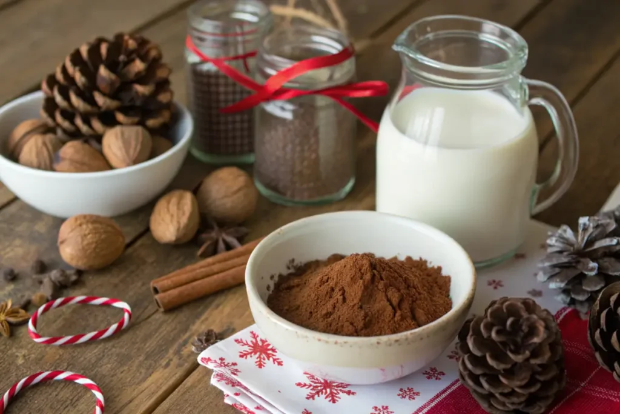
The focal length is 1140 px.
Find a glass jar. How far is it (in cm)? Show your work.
Location: (469, 136)
Edge pixels: (450, 16), (488, 265)
Size in the image = sqrt((488 - 450)^2 + (265 - 16)^2) = 252 px
Real size ≈ 14.6 cm
Distance from the camera = focal length * real size / size in the image = 1140 * 14.6 / 252 = 66.0 cm
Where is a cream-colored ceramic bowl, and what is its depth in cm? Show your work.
Location: (359, 240)
Edge pixels: (246, 283), (470, 302)
Size in the image = sqrt((470 - 246)^2 + (302 - 283)^2) = 225 px
Real size ≈ 11.7 cm
Distance from the camera = focal length * real size / size in the image = 1140 * 11.7 / 225 = 59.3 cm
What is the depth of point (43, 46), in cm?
88.4
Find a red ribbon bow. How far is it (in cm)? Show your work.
Location: (291, 73)
Edge pixels: (187, 47), (386, 92)
Size in the image = sqrt((386 - 187)^2 + (92 - 47)^2) = 204 px
Real size ≈ 12.6 cm
Distance from the camera = focal length * real size / size in the image = 1140 * 12.6 / 204 = 70.4 cm
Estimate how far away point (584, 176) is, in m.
0.764
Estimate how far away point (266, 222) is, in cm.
72.2
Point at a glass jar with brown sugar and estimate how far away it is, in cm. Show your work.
Location: (305, 122)
Edge pixels: (304, 25), (305, 203)
Size in the image = sqrt((305 - 304)^2 + (203 - 25)^2) = 178 px
Real size ≈ 11.3 cm
Distance from the camera = focal length * real size / size in the image = 1140 * 11.3 / 178 = 72.4 cm
